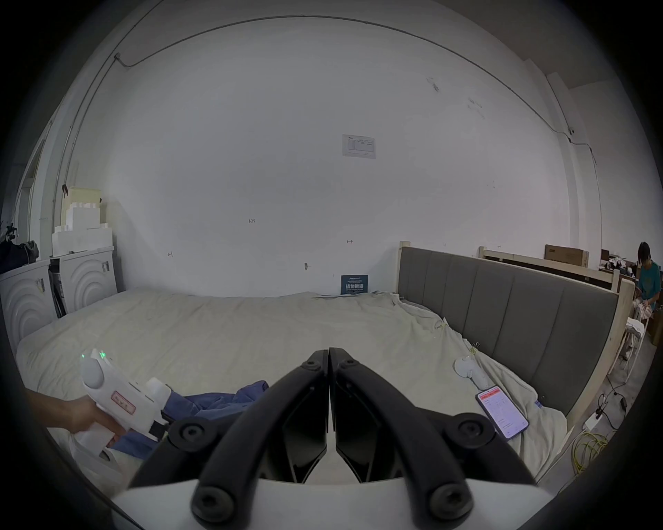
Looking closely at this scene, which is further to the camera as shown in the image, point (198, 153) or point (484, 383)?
point (198, 153)

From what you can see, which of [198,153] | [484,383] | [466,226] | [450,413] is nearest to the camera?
[450,413]

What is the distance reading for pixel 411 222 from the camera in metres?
1.258

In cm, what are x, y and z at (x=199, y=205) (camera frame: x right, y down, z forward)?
(-87.1, -39.8, 106.5)

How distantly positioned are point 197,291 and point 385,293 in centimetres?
125.7

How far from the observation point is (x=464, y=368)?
0.420 m

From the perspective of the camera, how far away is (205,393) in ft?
1.137

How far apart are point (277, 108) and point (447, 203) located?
140.0cm

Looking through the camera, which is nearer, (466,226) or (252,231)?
(252,231)

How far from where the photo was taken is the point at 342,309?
951mm

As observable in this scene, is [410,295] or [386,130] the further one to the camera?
[386,130]

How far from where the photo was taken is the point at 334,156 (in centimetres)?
112.8

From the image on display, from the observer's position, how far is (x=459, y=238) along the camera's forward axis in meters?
1.332

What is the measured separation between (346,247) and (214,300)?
874mm

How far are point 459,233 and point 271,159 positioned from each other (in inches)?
57.48

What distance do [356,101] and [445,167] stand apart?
0.823m

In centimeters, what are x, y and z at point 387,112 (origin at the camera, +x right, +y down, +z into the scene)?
(40.1, -111.0, 110.7)

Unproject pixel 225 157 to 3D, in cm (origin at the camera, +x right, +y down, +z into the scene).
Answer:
(-69.9, -71.1, 103.8)

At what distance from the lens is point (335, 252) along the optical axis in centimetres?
122.7

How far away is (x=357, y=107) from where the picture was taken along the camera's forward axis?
1.079m

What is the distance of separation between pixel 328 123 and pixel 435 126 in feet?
2.822

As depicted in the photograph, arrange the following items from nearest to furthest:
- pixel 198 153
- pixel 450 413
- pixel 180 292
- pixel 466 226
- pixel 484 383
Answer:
pixel 450 413 → pixel 484 383 → pixel 198 153 → pixel 180 292 → pixel 466 226

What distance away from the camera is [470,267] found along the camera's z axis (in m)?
0.585
